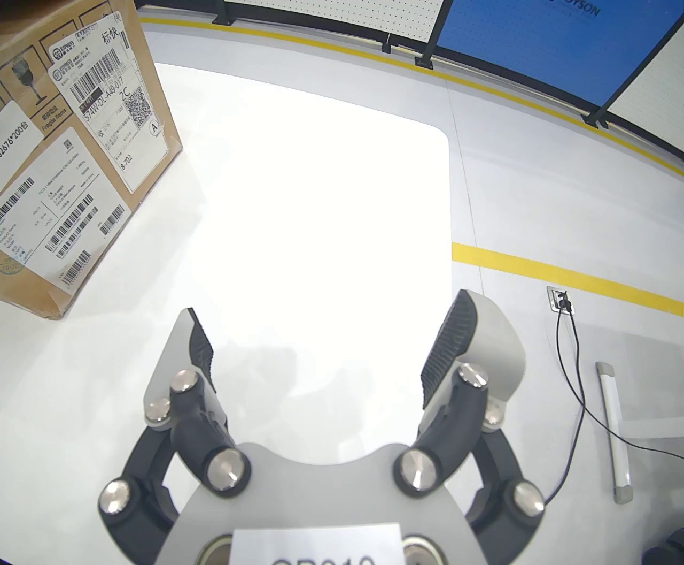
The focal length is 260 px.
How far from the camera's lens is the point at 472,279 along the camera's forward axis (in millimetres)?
1027

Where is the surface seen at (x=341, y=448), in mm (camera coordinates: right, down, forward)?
(4, 125, 197)

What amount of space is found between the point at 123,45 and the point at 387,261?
29.7 cm

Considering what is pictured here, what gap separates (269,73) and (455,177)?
1.275 metres

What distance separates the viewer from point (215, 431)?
67 mm

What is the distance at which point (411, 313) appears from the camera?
25.1 centimetres

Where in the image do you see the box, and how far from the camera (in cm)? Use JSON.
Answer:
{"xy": [80, 176], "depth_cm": 19.3}

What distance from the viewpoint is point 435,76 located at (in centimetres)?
169.6

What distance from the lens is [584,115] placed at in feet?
5.906

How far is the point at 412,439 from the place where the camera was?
0.204 m

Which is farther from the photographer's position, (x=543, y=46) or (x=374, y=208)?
(x=543, y=46)

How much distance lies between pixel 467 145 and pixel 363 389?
1.637m

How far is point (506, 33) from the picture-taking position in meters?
1.548

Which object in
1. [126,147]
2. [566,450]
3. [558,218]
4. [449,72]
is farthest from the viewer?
[449,72]

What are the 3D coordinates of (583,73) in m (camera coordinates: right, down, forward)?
(1.791, -1.526, 1.616)

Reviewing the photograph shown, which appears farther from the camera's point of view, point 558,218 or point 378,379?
point 558,218

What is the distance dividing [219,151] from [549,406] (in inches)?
45.30

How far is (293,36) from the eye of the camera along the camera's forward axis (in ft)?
5.700
